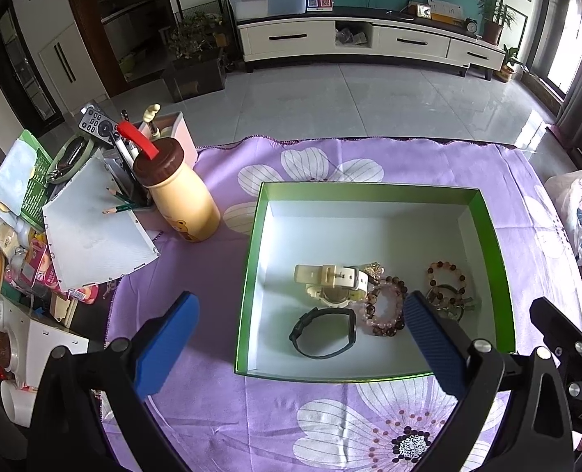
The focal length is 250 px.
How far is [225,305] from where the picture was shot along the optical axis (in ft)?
0.963

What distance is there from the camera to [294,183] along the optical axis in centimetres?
27.9

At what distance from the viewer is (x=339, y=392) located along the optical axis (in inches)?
9.20

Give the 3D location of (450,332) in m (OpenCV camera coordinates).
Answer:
(0.056, 0.035, 0.072)

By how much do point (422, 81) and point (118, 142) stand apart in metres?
1.771

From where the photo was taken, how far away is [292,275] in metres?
0.304

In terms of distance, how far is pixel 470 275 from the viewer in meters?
0.271

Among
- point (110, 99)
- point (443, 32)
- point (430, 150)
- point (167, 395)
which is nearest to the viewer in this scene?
point (167, 395)

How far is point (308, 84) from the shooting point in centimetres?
132.1

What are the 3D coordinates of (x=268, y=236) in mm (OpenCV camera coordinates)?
(-29, 1, 318)

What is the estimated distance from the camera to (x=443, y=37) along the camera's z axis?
1.078 metres

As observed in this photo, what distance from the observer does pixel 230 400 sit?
0.778 feet

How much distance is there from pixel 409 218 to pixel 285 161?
0.698 ft

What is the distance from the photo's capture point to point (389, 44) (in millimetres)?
1217

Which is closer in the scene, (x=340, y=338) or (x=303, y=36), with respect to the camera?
(x=340, y=338)

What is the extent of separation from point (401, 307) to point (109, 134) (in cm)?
50.8

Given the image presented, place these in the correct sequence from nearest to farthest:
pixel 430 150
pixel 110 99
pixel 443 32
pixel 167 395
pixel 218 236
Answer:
pixel 167 395
pixel 218 236
pixel 430 150
pixel 443 32
pixel 110 99

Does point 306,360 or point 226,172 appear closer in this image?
point 306,360

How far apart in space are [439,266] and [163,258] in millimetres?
378

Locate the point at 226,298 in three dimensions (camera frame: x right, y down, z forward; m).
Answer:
(-0.079, 0.078, 0.298)

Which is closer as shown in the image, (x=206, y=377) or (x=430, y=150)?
(x=206, y=377)

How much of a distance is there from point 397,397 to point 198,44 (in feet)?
6.388

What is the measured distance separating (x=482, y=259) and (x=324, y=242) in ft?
0.681
